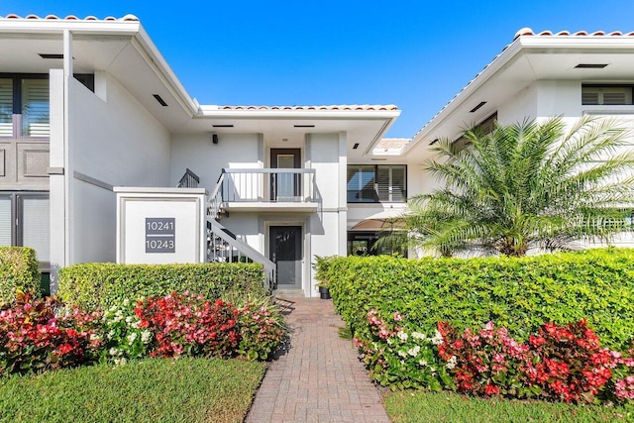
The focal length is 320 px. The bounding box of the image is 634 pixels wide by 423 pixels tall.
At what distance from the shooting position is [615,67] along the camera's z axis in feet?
25.1

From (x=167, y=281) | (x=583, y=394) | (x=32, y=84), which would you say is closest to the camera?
(x=583, y=394)

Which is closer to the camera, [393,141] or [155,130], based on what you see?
[155,130]

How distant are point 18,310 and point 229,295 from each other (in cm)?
325

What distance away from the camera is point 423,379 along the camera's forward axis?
14.0 ft

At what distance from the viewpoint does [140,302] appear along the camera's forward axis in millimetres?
5418

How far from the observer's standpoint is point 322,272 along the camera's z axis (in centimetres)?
1073

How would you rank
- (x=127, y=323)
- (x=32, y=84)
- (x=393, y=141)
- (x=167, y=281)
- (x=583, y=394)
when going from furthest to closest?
(x=393, y=141), (x=32, y=84), (x=167, y=281), (x=127, y=323), (x=583, y=394)

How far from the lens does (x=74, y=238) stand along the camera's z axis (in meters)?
6.77

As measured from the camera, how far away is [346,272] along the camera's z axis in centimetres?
665

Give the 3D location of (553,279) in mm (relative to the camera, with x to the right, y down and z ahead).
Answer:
(3255, 942, 4430)

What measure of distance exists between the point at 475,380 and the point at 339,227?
7618 millimetres

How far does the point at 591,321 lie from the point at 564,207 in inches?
122

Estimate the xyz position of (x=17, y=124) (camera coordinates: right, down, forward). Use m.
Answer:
(-7.21, -2.10, 7.74)

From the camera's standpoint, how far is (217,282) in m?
6.84

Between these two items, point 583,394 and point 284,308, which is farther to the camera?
point 284,308

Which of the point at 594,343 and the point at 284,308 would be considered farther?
the point at 284,308

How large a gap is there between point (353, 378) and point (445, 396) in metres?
1.29

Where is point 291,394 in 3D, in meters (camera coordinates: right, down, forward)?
(-0.34, 2.44, 4.27)

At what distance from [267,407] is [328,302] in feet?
21.5

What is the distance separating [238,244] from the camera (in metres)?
8.40

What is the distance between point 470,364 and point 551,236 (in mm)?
4018

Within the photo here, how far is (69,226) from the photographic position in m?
6.67
